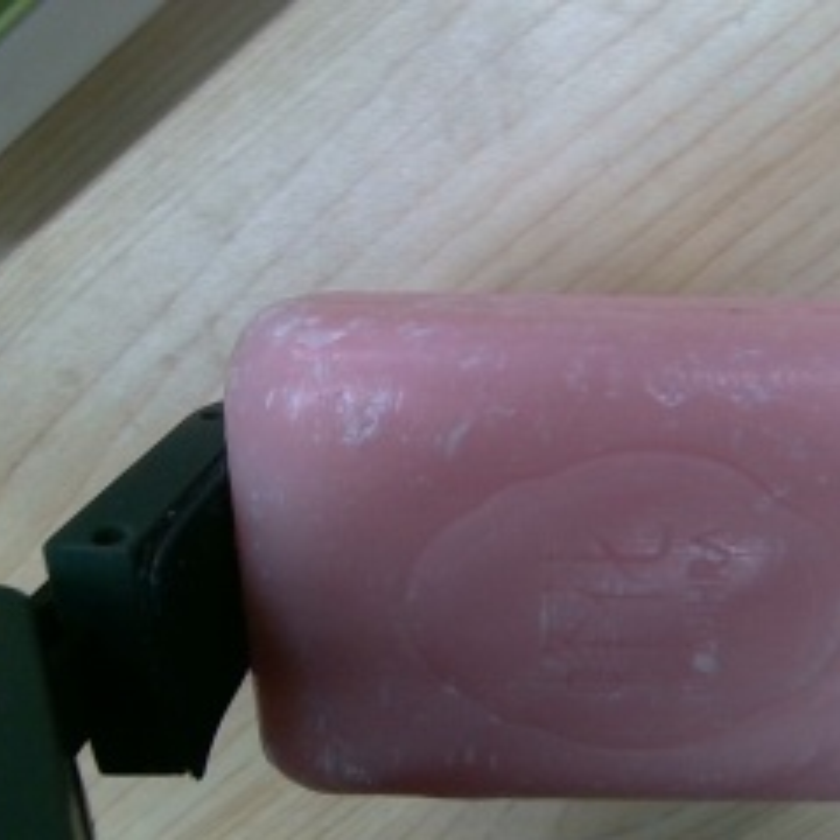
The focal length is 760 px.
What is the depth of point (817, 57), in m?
0.12
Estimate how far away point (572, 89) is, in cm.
12.0
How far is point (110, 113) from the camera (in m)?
0.12
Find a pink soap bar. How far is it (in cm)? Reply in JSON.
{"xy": [631, 519], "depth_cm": 7.0}
